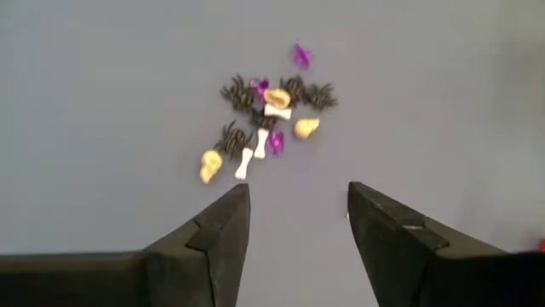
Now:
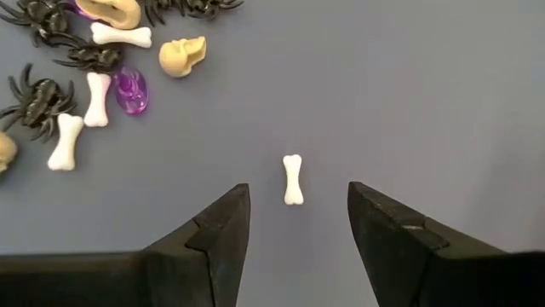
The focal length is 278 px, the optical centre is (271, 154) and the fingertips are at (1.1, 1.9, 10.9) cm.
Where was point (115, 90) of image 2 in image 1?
[269, 140]
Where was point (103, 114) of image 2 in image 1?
[263, 152]
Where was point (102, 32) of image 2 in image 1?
[269, 110]
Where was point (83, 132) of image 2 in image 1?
[251, 160]
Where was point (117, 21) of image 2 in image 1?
[278, 105]
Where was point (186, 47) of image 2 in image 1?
[310, 123]
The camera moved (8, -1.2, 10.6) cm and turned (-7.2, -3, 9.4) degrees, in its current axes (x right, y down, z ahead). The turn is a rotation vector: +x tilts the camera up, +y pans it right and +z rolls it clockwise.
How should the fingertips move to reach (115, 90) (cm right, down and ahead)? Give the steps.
Match in image 1: (269, 140)
Lens distortion: small
Corrected for the turn = (269, 140) rotated by (7.2, 3, -9.4) degrees = (278, 104)
Parallax in x = 278 − 115 = 163 px
Pixels from centre = 278 − 271 = 7 px
Depth = (focal length × move right − pixels from centre × move ahead) / parallax = (278 × 8 − 7 × 10.6) / 163 = (2224 − 74.2) / 163 = 2149.8 / 163 = 13.2 cm
Right of the camera = (x − centre x) × depth / focal length = (115 − 271) × 13.2 / 278 = -7.4 cm
Down from the camera = (y − centre y) × depth / focal length = (90 − 154) × 13.2 / 278 = -3.0 cm
Offset = (right, down, depth) − fingertips = (-7.4, -3.0, 13.2) − (1.1, 1.9, 10.9) = (-8.5, -4.9, 2.3) cm
If I closed now, would that point be between the fingertips? no
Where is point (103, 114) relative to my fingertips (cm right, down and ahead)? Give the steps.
Match in image 1: (263, 152)
Lens distortion: small
Corrected for the turn = (263, 152) rotated by (7.2, 3, -9.4) degrees = (274, 117)
Parallax in x = 274 − 103 = 171 px
Pixels from centre = 274 − 271 = 3 px
Depth = (focal length × move right − pixels from centre × move ahead) / parallax = (278 × 8 − 3 × 10.6) / 171 = (2224 − 31.8) / 171 = 2192.2 / 171 = 12.8 cm
Right of the camera = (x − centre x) × depth / focal length = (103 − 271) × 12.8 / 278 = -7.7 cm
Down from the camera = (y − centre y) × depth / focal length = (114 − 154) × 12.8 / 278 = -1.8 cm
Offset = (right, down, depth) − fingertips = (-7.7, -1.8, 12.8) − (1.1, 1.9, 10.9) = (-8.8, -3.7, 1.9) cm
If I closed now, would that point be between the fingertips? no
